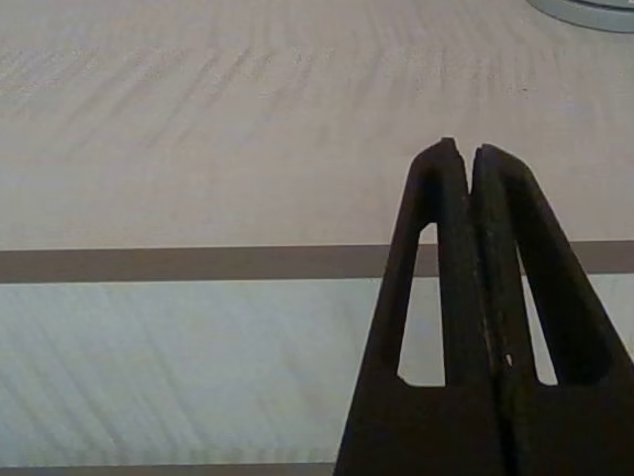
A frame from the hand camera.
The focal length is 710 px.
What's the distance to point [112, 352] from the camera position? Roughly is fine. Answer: 35 centimeters
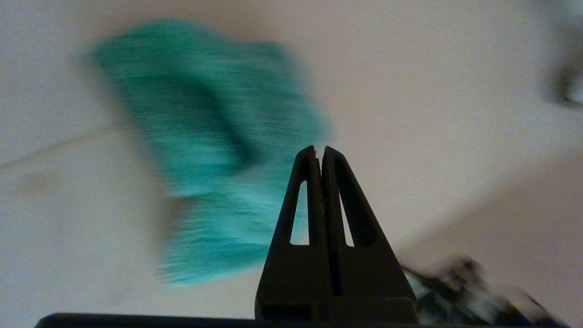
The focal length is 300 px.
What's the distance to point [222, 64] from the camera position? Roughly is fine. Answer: 19 centimeters
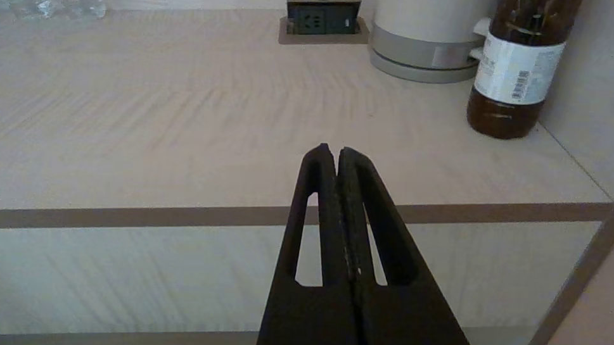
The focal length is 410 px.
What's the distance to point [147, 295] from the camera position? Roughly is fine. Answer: 35 centimeters
